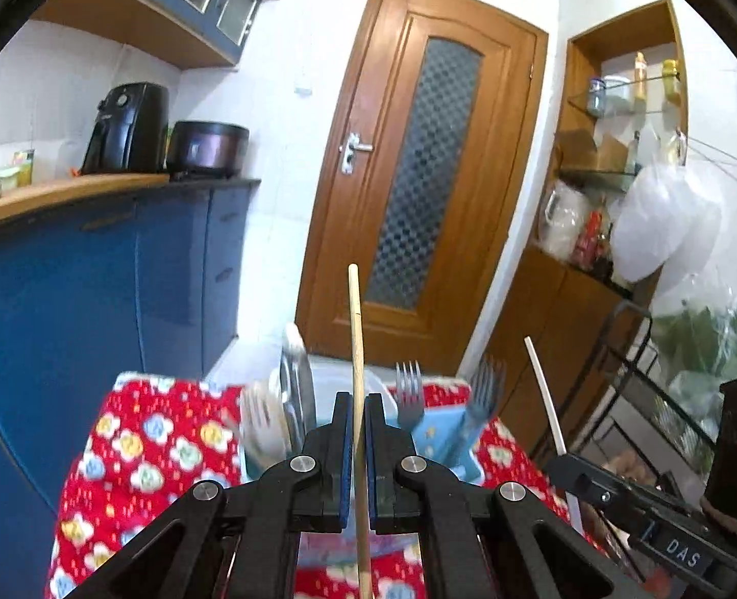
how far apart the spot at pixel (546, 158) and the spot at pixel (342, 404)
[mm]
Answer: 1474 millimeters
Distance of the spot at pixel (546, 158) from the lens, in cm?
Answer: 114.5 centimeters
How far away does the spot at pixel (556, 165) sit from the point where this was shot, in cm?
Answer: 108.2 centimeters
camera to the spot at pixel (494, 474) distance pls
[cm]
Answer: 34.5 centimeters
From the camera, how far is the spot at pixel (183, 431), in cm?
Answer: 29.9 centimeters
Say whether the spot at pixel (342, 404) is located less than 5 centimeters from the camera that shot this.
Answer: no
